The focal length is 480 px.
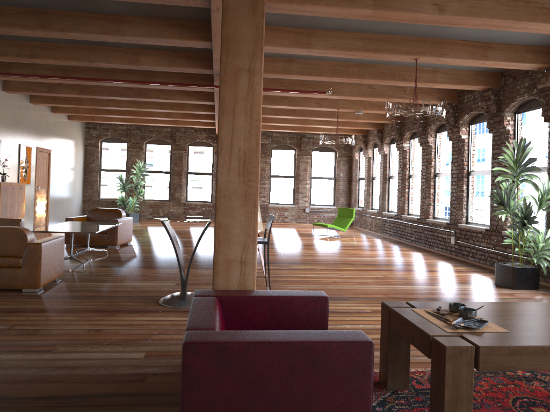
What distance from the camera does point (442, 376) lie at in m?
2.29

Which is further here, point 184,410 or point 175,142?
point 175,142

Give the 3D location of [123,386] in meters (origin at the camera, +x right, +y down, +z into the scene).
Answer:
(-0.95, 1.27, 2.99)

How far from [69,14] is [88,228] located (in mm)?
3130

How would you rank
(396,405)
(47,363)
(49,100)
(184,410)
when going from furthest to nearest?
1. (49,100)
2. (47,363)
3. (396,405)
4. (184,410)

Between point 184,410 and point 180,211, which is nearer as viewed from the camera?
point 184,410

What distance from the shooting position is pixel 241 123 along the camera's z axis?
3206 millimetres

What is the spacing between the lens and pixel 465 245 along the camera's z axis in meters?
9.16

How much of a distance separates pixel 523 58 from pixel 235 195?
5.36 m

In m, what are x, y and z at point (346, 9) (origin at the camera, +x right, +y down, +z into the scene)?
(0.73, -1.78, 4.86)

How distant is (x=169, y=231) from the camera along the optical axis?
5025 mm

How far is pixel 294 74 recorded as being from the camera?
7709mm

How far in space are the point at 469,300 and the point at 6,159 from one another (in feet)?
29.4

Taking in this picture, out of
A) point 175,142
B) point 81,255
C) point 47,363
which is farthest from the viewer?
point 175,142

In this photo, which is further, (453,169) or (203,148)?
(203,148)

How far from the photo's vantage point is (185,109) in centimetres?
1184

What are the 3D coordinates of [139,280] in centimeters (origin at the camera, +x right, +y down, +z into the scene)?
(-178, 127, 625)

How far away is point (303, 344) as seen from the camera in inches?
83.4

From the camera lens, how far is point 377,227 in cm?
1424

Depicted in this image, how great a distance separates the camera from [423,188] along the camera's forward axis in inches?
439

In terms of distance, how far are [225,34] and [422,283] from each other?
491 centimetres

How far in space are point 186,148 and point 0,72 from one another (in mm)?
8260

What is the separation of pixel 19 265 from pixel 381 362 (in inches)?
167
